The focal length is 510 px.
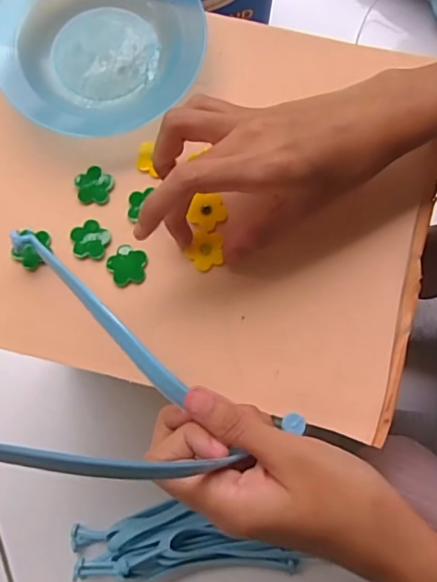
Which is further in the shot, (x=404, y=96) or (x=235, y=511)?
(x=404, y=96)

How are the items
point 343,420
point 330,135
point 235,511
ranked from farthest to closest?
point 343,420, point 330,135, point 235,511

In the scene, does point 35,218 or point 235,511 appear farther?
point 35,218

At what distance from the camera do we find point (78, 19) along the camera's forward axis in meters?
0.32

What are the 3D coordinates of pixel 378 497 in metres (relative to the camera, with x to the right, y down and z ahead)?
(0.068, 0.086, 0.230)

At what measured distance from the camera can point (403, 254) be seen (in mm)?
302

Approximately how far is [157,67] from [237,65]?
0.05 m

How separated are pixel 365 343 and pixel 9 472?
0.42m

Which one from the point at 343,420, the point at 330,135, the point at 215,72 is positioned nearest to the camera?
the point at 330,135

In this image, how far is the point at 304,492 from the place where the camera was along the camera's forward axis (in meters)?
0.23

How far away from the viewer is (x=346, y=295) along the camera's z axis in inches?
11.85

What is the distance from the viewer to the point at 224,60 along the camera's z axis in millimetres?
317

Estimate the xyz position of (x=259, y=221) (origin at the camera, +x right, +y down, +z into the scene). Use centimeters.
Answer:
(2.2, -3.9, 28.0)

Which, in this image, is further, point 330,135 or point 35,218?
point 35,218

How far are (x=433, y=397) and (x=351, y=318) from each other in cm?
26.9

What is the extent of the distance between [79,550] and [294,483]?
36.2 cm

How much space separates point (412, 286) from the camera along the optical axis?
30.1 cm

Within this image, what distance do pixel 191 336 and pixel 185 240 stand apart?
5.5cm

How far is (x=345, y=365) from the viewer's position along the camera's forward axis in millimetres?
295

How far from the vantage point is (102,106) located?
308mm

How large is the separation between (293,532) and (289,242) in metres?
0.14

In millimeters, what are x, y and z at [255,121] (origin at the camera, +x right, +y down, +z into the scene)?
(19, -87, 253)

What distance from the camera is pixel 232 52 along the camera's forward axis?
0.32 metres
